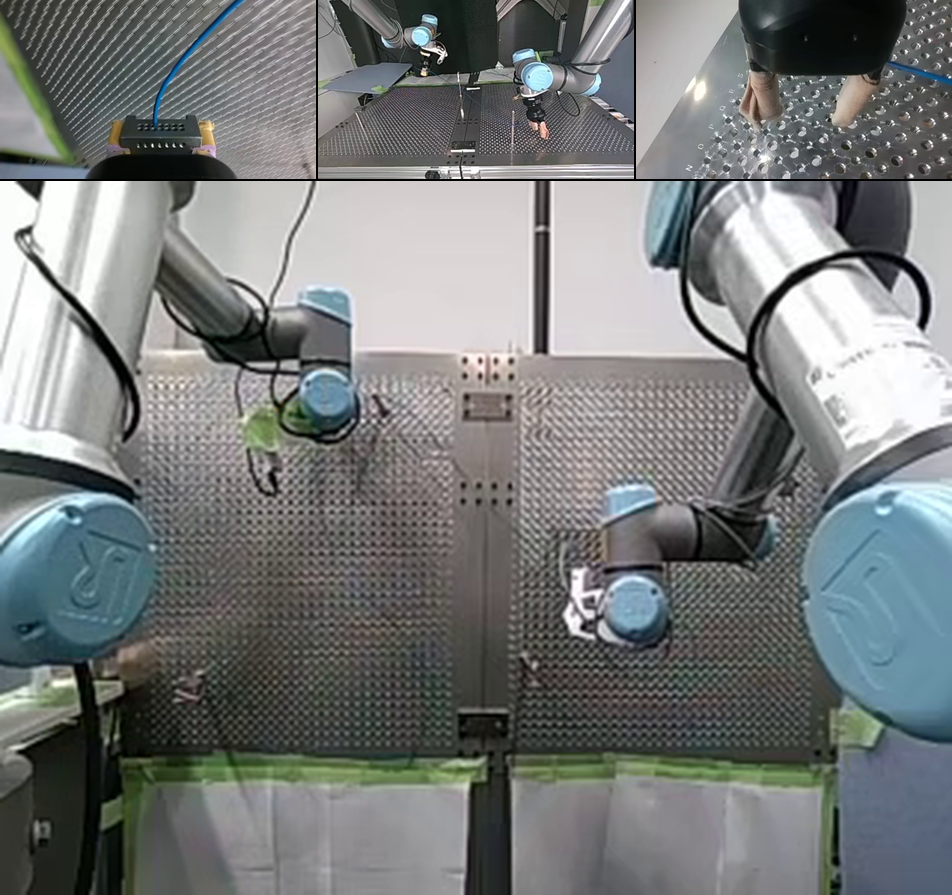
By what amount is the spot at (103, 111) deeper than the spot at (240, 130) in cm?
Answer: 7
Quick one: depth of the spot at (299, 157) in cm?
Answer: 41
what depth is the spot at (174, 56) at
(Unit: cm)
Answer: 34
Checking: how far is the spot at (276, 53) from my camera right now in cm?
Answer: 29
